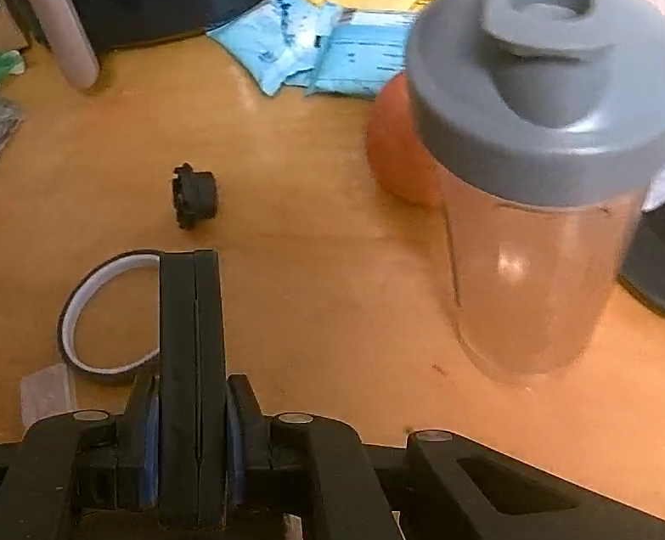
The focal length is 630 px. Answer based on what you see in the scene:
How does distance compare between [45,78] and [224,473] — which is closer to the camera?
[224,473]

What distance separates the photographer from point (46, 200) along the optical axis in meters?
0.438

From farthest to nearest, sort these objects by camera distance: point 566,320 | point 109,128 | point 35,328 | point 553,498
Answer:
point 109,128 → point 35,328 → point 566,320 → point 553,498

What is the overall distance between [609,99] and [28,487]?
15.4 cm

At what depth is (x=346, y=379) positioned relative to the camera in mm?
320

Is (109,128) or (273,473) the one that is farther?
(109,128)

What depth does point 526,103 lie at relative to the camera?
15.2 centimetres

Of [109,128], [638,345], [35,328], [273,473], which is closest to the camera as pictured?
[273,473]

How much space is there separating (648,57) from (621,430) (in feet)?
0.606

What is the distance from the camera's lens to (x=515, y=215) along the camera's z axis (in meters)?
0.189

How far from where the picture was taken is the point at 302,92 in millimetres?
443

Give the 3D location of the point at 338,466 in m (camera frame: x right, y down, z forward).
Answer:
(0.002, 0.028, 0.087)

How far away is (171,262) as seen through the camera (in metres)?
0.145

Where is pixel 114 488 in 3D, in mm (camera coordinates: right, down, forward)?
(-33, 35, 91)

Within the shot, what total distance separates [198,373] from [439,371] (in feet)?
0.668

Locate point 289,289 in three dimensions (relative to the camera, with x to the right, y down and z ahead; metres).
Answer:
(-0.024, 0.011, 0.355)

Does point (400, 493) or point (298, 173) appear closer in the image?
point (400, 493)

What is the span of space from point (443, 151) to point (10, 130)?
452mm

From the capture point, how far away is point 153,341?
1.151 ft

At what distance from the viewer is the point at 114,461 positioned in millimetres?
93

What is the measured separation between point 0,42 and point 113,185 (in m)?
0.264

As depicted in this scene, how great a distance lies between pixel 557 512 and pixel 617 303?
269mm

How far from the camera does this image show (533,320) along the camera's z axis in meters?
0.246
